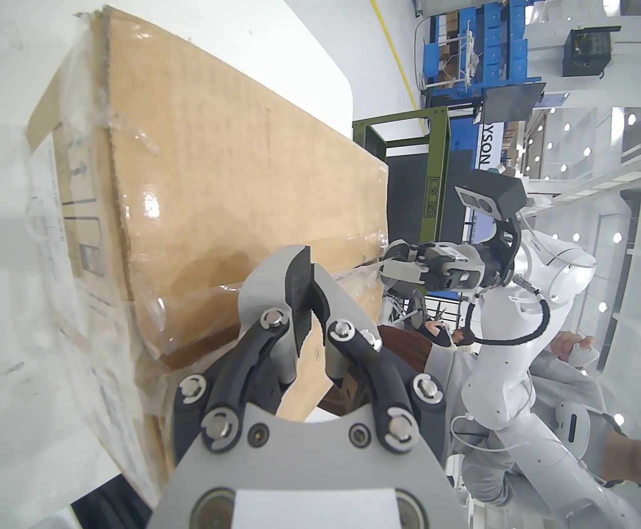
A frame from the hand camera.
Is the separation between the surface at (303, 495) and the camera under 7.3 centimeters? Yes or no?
Yes.

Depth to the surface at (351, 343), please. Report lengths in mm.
83 millimeters.

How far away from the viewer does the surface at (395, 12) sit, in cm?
248.3 centimeters.

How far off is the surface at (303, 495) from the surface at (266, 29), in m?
0.463 meters.

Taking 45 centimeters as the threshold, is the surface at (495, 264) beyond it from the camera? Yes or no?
No.

